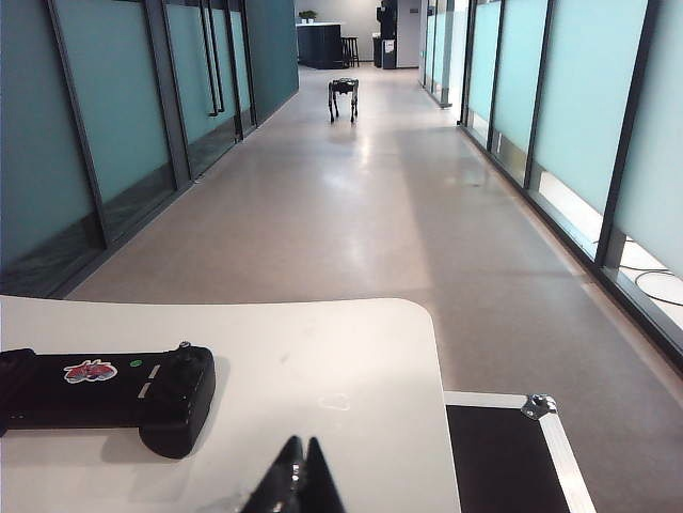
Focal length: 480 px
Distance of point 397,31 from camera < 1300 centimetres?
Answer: Yep.
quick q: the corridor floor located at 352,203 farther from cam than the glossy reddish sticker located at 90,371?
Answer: Yep.
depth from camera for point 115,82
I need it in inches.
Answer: 97.4 inches.
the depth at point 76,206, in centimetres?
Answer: 215.7 centimetres.
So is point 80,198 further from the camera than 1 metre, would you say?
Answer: Yep.
